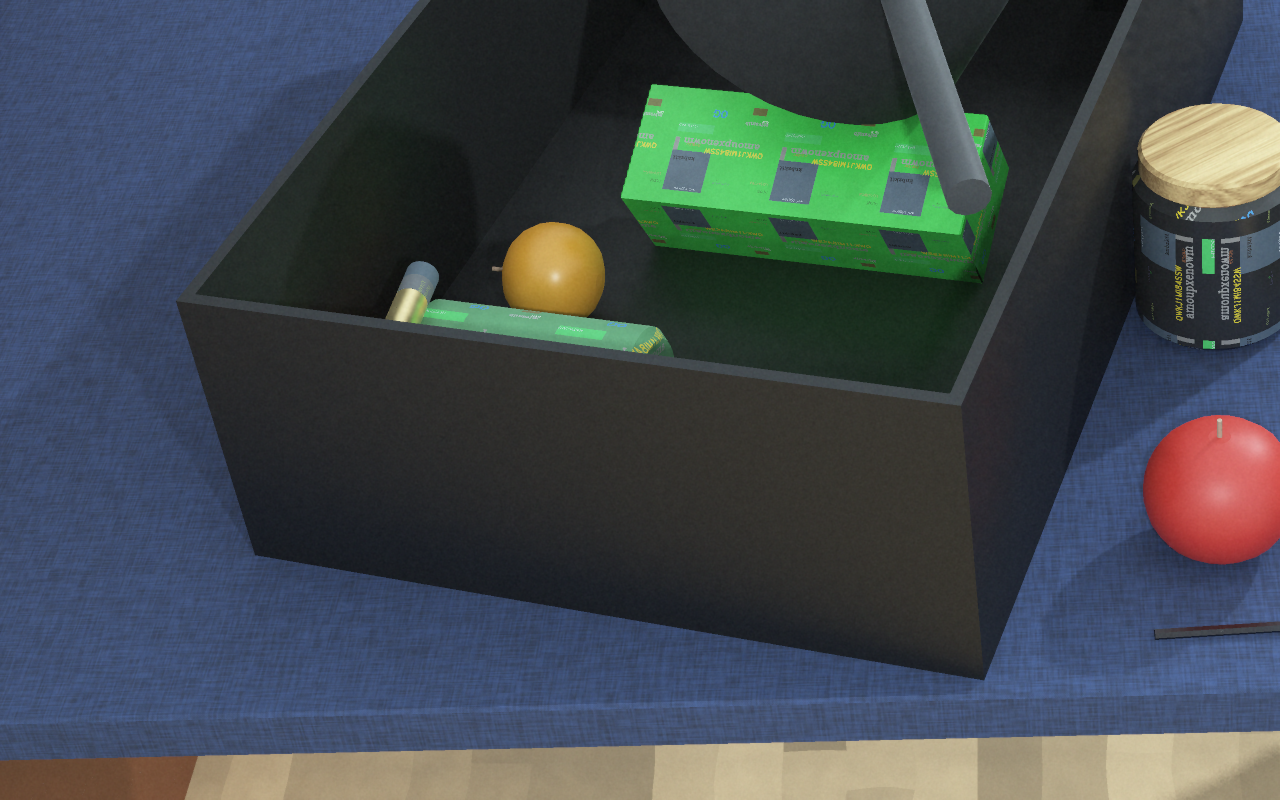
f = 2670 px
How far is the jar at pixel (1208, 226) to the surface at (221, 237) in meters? A string stretched from the jar at pixel (1208, 226) to the surface at (221, 237) would measure 0.62 m.
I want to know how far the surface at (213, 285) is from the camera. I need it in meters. The depth of the surface at (213, 285) is 1.33 m.
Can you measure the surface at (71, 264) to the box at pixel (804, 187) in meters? Straight-line distance, the surface at (71, 264) to the box at pixel (804, 187): 0.48 m.
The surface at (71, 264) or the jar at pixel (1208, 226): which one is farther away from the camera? Of the surface at (71, 264) and the jar at pixel (1208, 226), the more remote from the camera is the surface at (71, 264).
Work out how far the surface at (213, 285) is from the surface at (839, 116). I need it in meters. Straight-line distance, the surface at (213, 285) to the surface at (839, 116): 0.36 m.
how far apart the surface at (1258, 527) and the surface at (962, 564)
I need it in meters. The distance separating the surface at (1258, 527) and the surface at (962, 564) is roughly 0.15 m.
